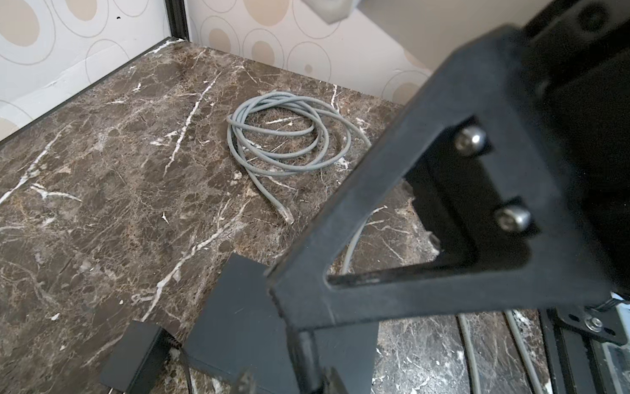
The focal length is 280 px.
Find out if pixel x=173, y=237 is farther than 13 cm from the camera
Yep.
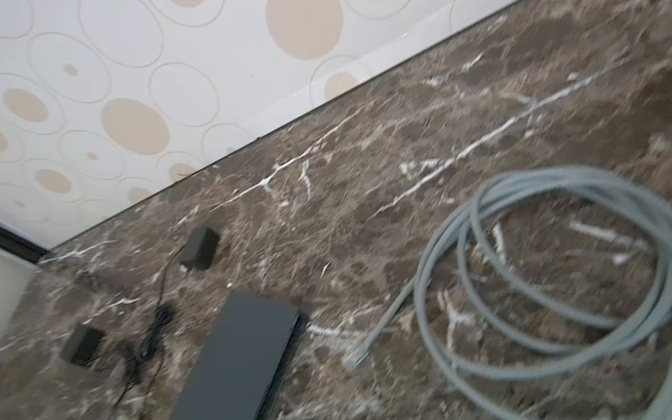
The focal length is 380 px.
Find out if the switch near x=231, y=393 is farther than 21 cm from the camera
Yep.
